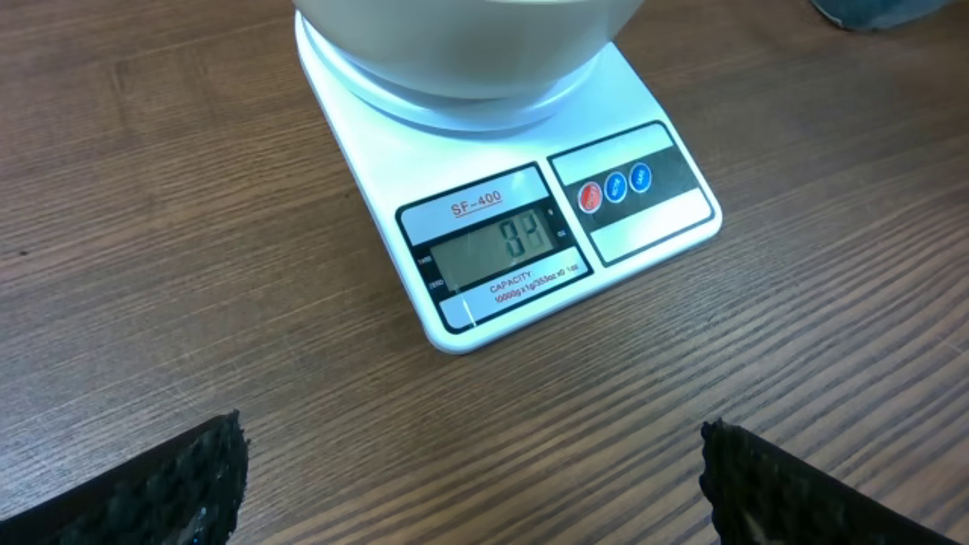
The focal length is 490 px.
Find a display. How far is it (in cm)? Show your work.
Pixel: (482, 252)
Edges: (441, 270), (547, 224)
Apparent size = √((547 - 441)² + (270 - 224)²) = 116 px
Real size ≈ 5.0 cm
Depth = focal length · real size / apparent size = 490 · 5.0 / 116 = 21.1 cm
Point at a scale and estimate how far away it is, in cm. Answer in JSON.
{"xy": [536, 194], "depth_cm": 21.3}
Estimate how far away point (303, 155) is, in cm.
22.6
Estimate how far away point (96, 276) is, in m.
0.190
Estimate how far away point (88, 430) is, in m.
0.170
